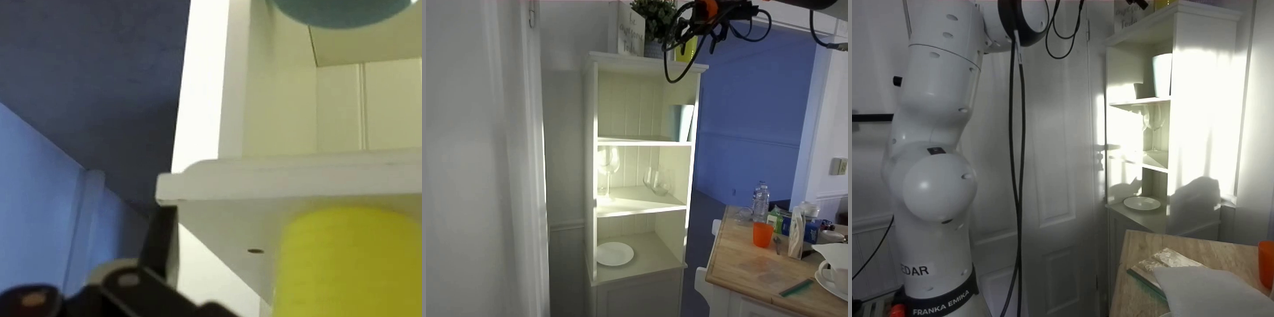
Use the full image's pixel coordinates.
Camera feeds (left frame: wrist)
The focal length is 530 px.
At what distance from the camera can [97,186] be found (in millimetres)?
3779

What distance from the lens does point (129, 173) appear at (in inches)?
149.59

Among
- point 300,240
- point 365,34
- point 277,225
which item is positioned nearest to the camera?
point 300,240

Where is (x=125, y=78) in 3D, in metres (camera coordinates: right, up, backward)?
(-0.438, 0.415, -2.768)

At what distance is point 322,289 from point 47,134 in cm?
337.8

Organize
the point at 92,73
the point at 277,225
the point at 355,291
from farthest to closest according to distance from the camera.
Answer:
the point at 92,73, the point at 277,225, the point at 355,291

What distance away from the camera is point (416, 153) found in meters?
0.17

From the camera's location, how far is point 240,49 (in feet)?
0.81

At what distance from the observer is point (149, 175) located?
3.79 metres

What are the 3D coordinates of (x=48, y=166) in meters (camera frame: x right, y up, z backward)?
(-1.033, -0.054, -3.413)

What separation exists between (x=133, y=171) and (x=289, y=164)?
143.00 inches

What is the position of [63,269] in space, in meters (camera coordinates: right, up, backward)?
(-0.953, -0.714, -3.447)

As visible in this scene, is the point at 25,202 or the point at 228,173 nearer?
the point at 228,173

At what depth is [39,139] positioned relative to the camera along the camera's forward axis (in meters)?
3.37

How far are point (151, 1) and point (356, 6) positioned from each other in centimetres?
207.6

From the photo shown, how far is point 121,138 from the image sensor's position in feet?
11.01

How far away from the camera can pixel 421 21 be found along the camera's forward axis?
0.48 m

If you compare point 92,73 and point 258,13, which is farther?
point 92,73

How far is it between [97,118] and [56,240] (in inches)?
33.70

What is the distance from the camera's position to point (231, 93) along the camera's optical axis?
0.782 feet

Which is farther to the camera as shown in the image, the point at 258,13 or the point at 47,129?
the point at 47,129

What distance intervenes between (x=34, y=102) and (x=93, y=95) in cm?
37.2

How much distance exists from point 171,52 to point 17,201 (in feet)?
4.39
